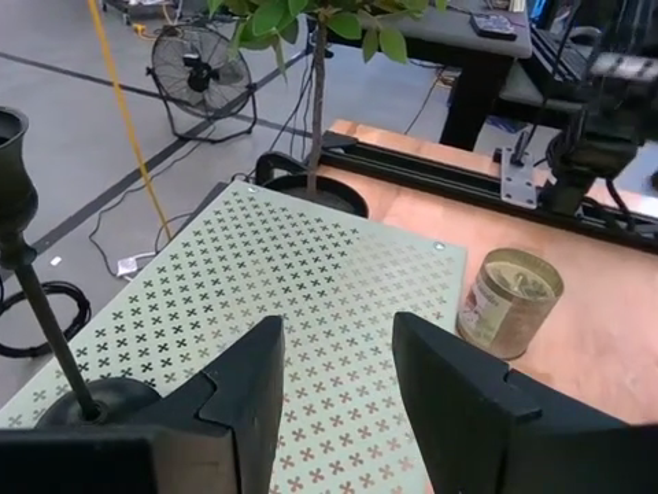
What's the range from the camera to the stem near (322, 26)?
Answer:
It's 0.342 meters away.
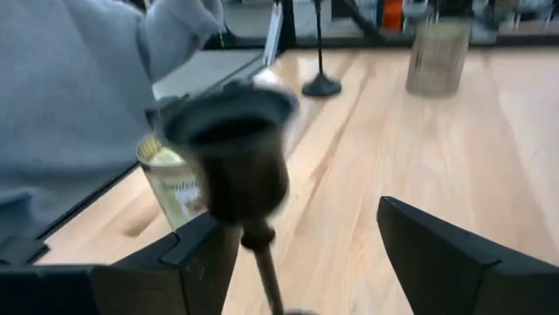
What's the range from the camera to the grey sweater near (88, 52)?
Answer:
It's 0.376 meters away.
